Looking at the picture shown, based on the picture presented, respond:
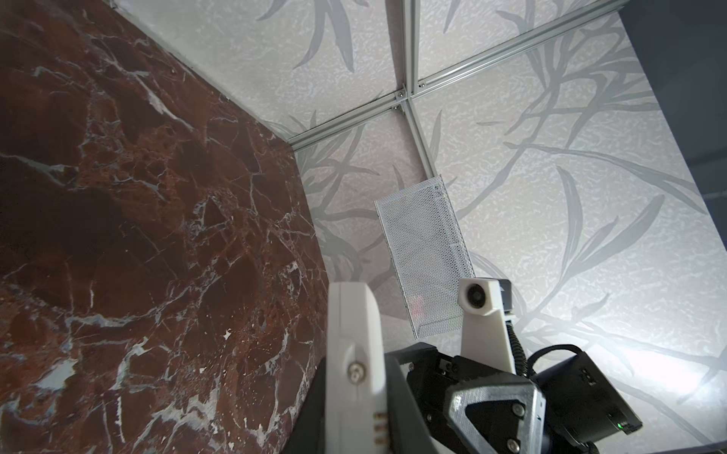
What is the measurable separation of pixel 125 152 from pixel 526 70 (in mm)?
891

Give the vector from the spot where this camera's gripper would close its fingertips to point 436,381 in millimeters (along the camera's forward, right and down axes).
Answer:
(154, 73, 90)

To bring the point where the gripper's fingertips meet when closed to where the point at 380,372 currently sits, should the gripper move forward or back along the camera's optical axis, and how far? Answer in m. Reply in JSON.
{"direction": "back", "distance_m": 0.026}

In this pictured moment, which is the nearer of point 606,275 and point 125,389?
point 125,389

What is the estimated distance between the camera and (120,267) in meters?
0.233

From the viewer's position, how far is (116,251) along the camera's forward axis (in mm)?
234

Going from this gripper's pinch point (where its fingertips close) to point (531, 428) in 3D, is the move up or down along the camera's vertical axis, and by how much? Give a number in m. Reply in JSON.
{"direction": "down", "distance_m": 0.080}

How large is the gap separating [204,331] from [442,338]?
23.95 inches

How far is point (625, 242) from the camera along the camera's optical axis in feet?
2.101

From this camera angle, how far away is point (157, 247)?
0.892 ft

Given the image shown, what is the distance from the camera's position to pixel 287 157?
27.72 inches

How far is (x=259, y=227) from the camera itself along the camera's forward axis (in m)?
0.470

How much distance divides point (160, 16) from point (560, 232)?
3.021 feet

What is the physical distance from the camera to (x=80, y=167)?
0.746 ft

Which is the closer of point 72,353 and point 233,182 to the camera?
point 72,353

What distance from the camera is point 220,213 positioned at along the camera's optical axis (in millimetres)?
382

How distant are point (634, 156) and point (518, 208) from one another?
0.969 ft

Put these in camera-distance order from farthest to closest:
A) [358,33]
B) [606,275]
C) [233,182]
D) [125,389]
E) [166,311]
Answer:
1. [606,275]
2. [358,33]
3. [233,182]
4. [166,311]
5. [125,389]

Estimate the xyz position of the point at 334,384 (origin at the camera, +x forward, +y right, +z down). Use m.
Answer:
(0.065, -0.007, 0.038)

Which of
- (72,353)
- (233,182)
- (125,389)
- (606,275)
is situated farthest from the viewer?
(606,275)

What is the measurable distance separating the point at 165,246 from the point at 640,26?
1087 mm

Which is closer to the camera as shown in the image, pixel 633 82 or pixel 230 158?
pixel 230 158

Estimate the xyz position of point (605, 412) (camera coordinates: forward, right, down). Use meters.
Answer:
(0.213, 0.204, 0.146)

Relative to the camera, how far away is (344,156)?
0.793 meters

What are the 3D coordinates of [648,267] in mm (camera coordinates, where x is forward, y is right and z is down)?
(628, 707, 96)

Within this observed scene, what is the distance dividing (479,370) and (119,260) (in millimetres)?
337

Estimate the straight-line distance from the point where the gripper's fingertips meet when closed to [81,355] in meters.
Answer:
0.234
